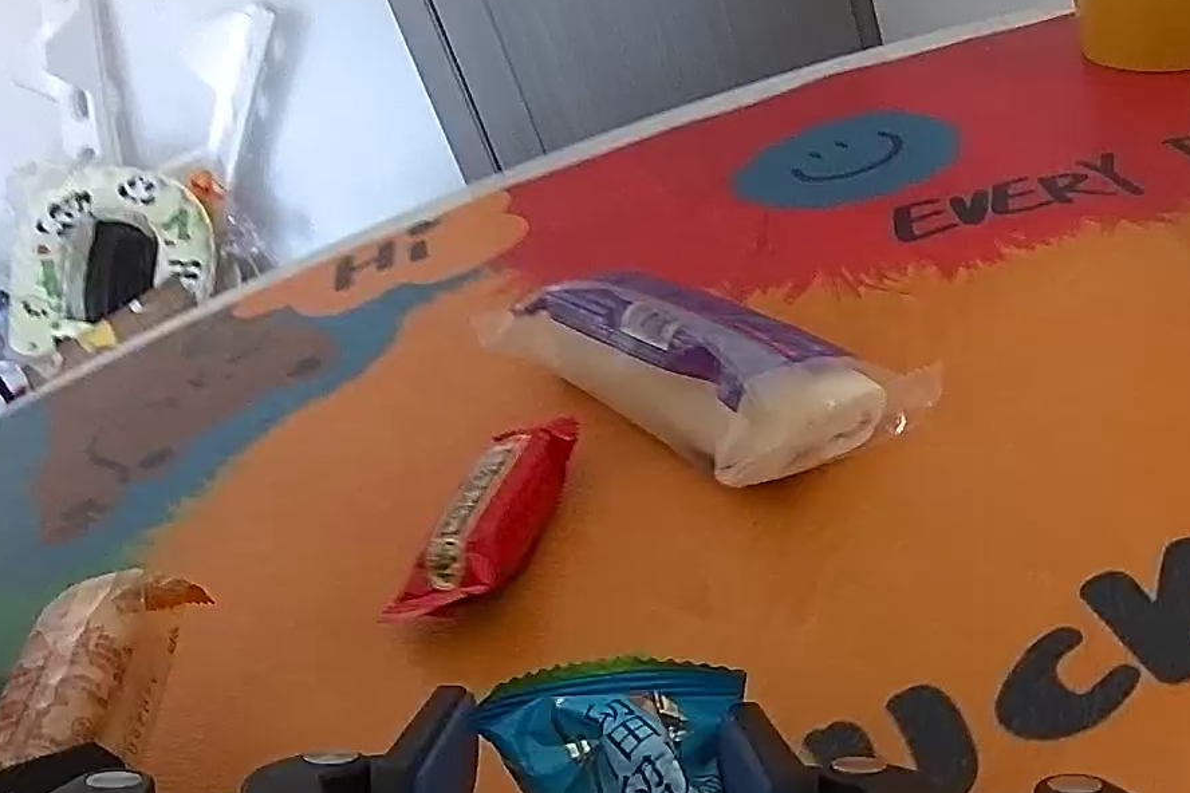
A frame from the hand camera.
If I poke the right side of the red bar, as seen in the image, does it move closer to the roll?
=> No
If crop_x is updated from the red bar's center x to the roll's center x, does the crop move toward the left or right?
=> Right
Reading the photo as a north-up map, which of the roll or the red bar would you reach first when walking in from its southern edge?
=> The red bar
